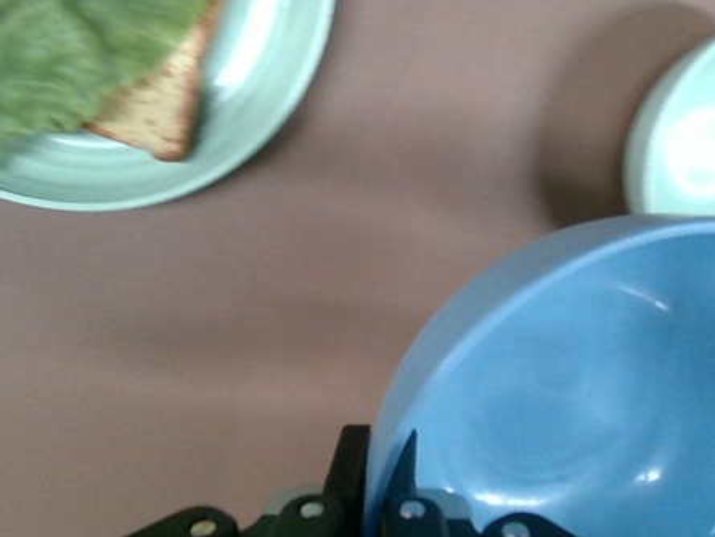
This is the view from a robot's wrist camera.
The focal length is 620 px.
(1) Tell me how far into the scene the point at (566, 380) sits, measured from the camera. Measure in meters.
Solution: Looks like 0.175 meters.
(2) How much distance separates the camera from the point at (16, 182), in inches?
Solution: Roughly 10.4 inches.
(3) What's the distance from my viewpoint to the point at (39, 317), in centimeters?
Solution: It's roughly 30.2 centimeters from the lens.
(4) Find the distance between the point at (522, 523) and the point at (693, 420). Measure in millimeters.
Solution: I'd say 90 millimeters.
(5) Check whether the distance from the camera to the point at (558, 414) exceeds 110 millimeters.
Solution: Yes
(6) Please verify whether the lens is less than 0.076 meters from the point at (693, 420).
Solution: No
